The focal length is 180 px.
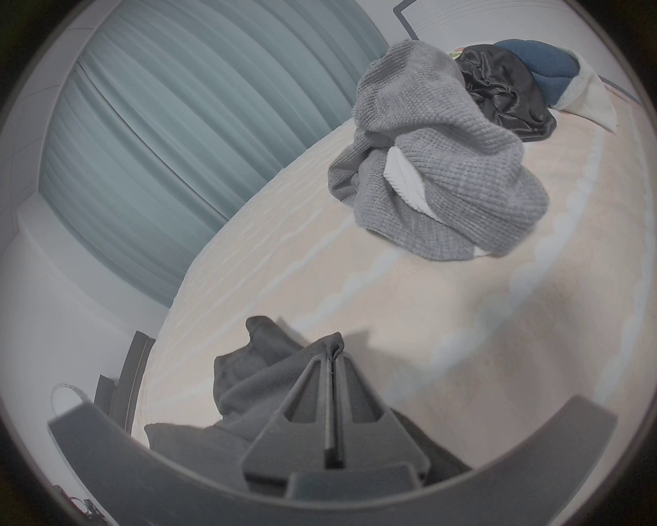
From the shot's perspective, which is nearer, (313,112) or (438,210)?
(438,210)

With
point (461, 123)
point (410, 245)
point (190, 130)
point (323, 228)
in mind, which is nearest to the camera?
point (461, 123)

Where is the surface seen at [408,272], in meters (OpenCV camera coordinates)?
(0.054, 0.006, 0.114)

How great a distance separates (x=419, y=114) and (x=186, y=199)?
154.2cm

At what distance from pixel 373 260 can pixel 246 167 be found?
1.254 metres

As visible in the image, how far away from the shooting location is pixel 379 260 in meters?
0.135

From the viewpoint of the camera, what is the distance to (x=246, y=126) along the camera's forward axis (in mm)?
881

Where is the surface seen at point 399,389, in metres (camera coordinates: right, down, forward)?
(0.037, 0.065, 0.077)

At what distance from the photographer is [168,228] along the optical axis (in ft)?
3.816

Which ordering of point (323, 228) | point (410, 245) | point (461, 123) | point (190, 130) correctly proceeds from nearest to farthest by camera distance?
point (461, 123), point (410, 245), point (323, 228), point (190, 130)

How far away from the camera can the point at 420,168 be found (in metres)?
0.090

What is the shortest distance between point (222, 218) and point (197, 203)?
0.754ft

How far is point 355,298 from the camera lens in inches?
5.02

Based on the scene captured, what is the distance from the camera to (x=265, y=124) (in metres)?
0.900

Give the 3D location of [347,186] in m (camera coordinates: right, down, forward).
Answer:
(0.024, -0.097, 0.214)

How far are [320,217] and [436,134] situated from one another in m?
0.172

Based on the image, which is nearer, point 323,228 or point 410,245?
point 410,245

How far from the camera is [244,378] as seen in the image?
0.126m

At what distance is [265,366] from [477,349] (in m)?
0.143

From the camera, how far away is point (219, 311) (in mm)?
268

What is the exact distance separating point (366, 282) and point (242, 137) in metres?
1.275

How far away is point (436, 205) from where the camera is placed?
0.093m

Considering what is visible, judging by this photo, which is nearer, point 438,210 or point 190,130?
point 438,210
